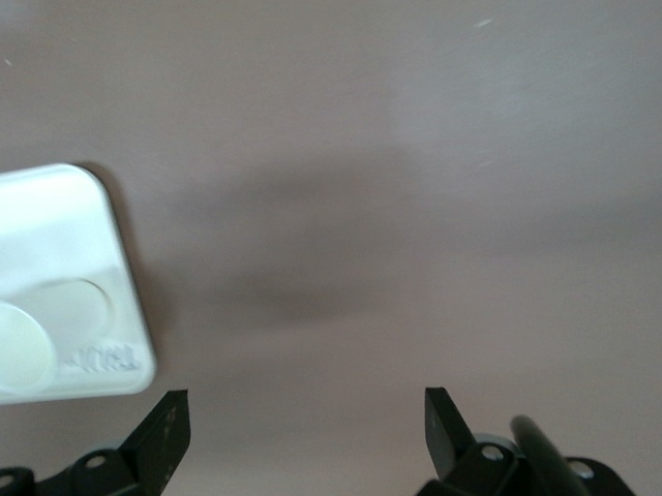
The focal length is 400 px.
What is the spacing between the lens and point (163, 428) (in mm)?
127

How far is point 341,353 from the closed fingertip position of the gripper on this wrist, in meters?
0.20

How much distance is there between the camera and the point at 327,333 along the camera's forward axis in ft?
1.17

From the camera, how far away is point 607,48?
277mm

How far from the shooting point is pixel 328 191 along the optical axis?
0.33 m

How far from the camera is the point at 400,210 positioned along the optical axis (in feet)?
1.06

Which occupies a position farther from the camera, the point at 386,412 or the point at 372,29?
the point at 386,412

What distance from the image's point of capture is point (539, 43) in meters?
0.28

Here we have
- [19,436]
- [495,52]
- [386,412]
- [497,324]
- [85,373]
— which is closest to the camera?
[495,52]

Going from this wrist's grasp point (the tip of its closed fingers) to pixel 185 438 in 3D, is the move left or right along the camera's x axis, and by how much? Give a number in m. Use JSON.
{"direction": "left", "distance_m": 0.044}

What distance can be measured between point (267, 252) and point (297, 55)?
0.16m

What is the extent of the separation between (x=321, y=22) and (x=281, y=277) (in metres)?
0.20

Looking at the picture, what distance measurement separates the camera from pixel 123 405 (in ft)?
1.33

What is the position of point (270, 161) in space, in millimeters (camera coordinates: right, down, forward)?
(-51, -72, 326)

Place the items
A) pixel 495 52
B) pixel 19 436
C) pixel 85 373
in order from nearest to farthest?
pixel 495 52 → pixel 85 373 → pixel 19 436

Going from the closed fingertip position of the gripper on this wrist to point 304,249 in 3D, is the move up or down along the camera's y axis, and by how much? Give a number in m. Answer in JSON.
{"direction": "up", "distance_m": 0.060}

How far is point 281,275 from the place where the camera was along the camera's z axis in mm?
348

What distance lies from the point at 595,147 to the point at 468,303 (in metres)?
0.15

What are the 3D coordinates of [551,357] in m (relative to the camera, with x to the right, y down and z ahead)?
(0.184, 0.091, 0.334)

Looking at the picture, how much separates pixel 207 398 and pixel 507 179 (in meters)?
0.34

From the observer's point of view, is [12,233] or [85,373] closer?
[12,233]

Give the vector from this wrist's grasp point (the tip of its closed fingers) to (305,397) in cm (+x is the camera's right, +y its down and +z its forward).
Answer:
(-1.5, 7.9, 21.1)

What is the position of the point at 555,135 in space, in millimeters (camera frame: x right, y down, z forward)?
(165, -84, 294)

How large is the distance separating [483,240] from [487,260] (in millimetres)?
18

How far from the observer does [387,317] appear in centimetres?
34.5

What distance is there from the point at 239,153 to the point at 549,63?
0.24 meters
